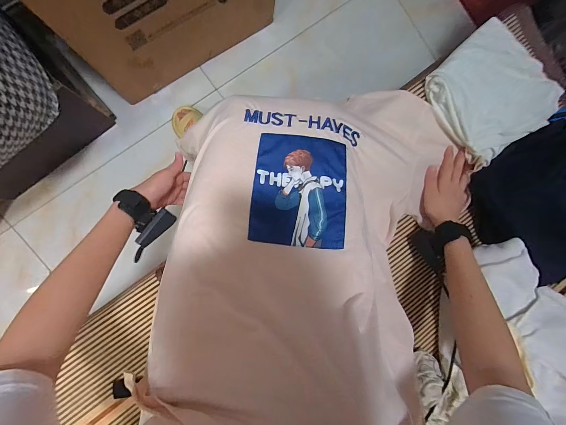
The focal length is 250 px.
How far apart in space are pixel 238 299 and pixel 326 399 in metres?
0.14

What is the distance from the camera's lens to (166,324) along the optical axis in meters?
0.34

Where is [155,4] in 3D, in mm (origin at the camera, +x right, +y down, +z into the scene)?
(-307, -498, 609)

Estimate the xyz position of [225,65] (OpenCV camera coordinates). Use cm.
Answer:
(-20.9, -52.9, 91.4)

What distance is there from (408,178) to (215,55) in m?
0.80

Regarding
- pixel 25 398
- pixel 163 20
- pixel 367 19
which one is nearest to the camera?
pixel 25 398

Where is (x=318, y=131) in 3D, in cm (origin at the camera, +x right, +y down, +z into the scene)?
(5.4, -12.3, 38.3)

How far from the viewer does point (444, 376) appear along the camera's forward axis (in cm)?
46.4

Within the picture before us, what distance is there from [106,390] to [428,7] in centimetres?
162.0

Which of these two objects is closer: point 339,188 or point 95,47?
point 339,188

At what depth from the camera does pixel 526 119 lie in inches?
19.03

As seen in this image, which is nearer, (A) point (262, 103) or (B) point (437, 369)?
(A) point (262, 103)

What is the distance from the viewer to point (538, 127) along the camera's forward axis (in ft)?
1.60

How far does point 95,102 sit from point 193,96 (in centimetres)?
29.8

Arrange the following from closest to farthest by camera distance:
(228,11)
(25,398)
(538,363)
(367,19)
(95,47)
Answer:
(25,398) < (538,363) < (95,47) < (228,11) < (367,19)

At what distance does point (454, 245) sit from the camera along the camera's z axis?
41.3 cm

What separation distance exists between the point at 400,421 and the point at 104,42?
909 mm

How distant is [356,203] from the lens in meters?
0.39

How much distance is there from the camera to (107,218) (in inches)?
14.14

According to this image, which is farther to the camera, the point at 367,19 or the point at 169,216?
the point at 367,19

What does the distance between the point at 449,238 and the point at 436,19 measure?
112.3 centimetres

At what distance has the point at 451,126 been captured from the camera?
48.8 centimetres

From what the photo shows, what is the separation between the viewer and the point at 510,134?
48.4cm
